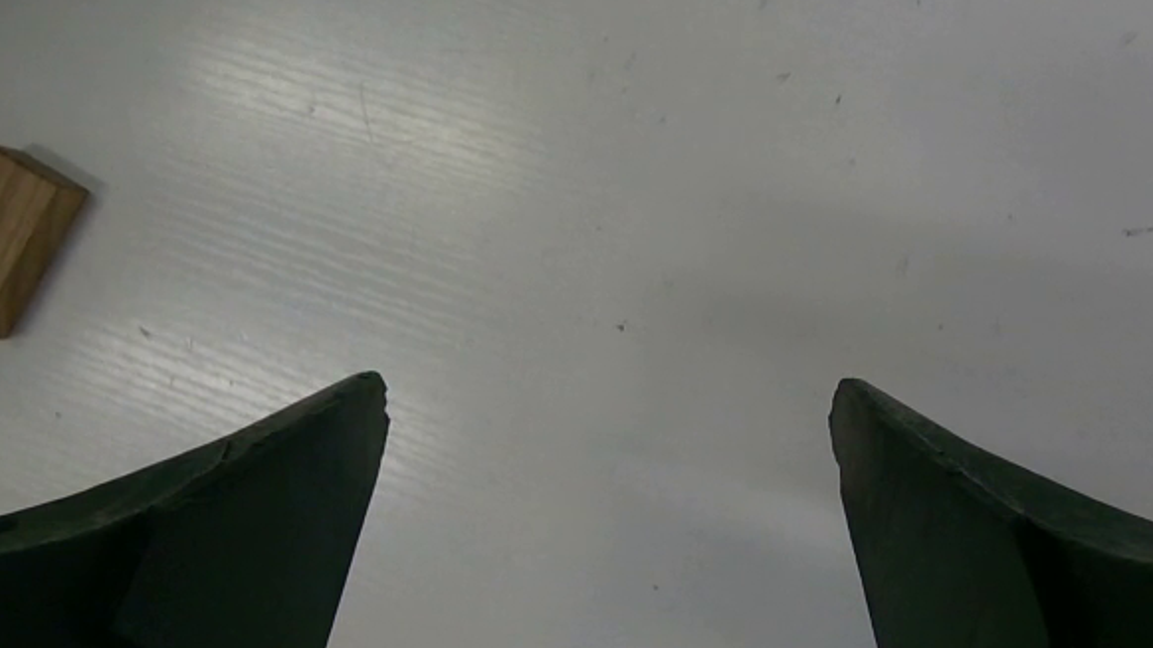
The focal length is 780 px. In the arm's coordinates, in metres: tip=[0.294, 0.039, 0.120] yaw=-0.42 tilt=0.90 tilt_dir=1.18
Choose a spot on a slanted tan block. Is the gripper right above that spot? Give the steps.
Slanted tan block: at (34, 203)
Going straight down, the gripper lands at: (633, 358)
Offset right in the picture ≈ -0.196 m
Offset up in the picture ≈ 0.051 m
Picture right, in the arm's axes = (cos(yaw), sin(yaw)) = (cos(-0.42), sin(-0.42)) = (0.913, -0.408)
Picture up, in the arm's axes = (-sin(yaw), cos(yaw)) = (0.408, 0.913)
Move = offset right * picture right + offset up * picture up = -0.196 * (0.913, -0.408) + 0.051 * (0.408, 0.913) = (-0.158, 0.127) m
Goal = tip + move = (0.294, 0.039) + (-0.158, 0.127) = (0.136, 0.166) m
Length of the move = sqrt((-0.158)^2 + 0.127^2) = 0.203 m
Lined up (within 0.02 m)? 0.203 >= 0.02, so no
